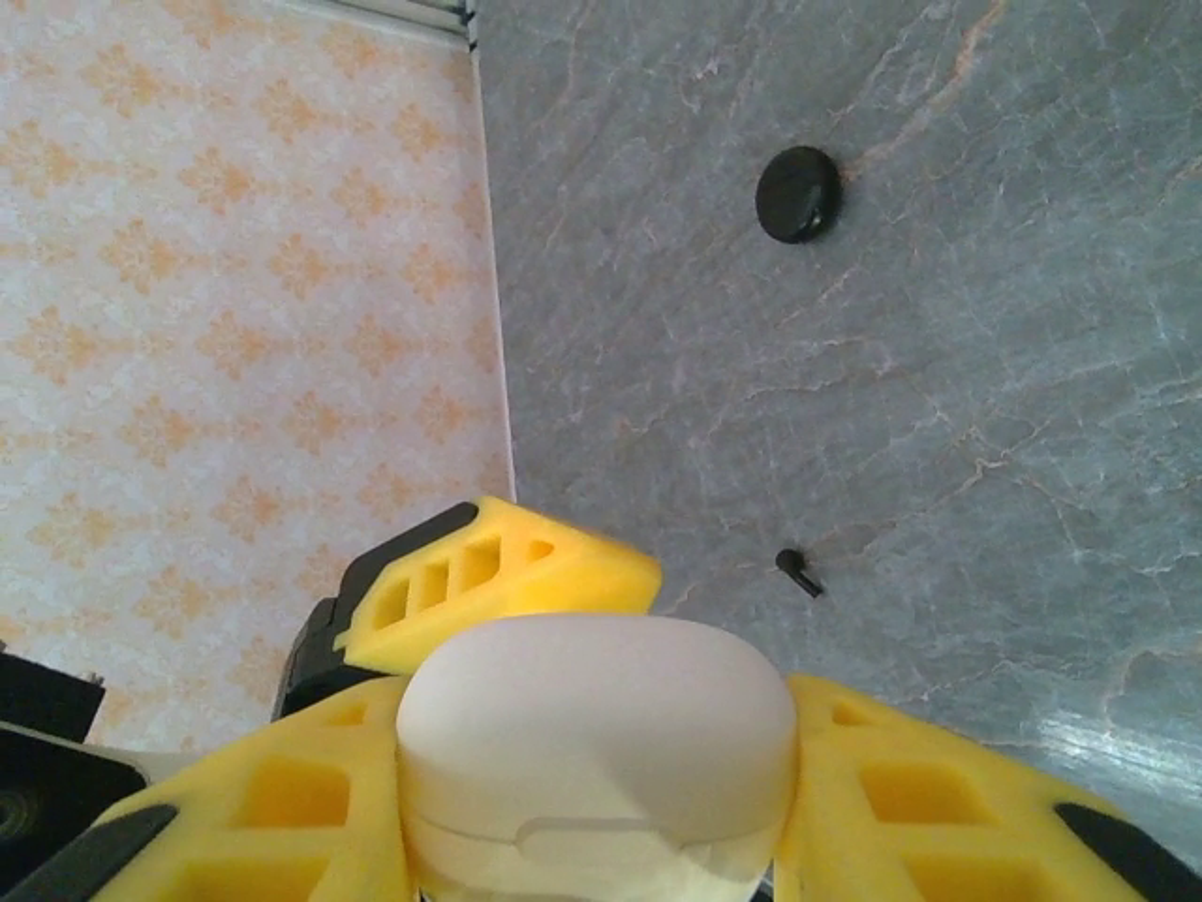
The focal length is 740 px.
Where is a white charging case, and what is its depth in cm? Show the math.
Position in the image: (598, 760)
Opposite edges: (399, 758), (795, 758)
Apparent size = 795 - 399 = 396 px
Physical size ~ 3.9 cm
Distance = focal length * physical size / apparent size = 740 * 3.9 / 396 = 7.3 cm
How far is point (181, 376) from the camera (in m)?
0.614
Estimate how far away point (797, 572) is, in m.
0.415
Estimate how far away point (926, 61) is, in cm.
33.6
